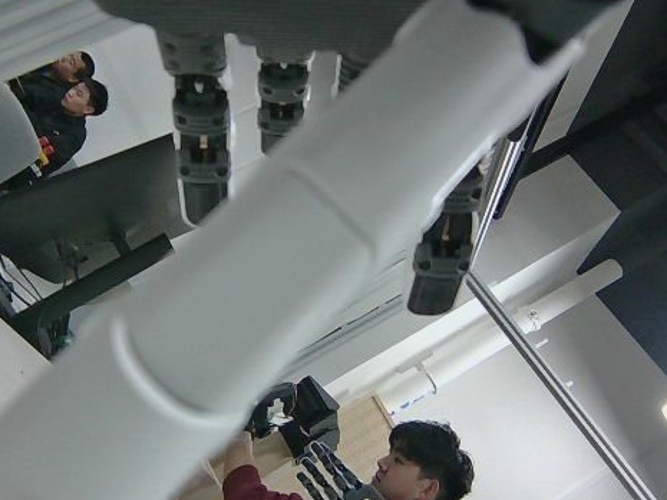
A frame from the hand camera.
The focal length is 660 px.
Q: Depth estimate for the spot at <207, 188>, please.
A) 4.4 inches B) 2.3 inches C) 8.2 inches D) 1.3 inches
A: C
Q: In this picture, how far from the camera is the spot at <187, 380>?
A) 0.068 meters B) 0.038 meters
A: A
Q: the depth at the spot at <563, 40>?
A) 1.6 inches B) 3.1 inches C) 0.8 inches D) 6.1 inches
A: B
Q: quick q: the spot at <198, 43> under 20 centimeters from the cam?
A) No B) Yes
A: B
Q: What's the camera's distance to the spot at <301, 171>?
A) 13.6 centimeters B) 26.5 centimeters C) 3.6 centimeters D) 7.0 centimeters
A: D
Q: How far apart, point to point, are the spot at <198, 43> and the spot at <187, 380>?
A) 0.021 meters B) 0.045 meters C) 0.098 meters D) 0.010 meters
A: C
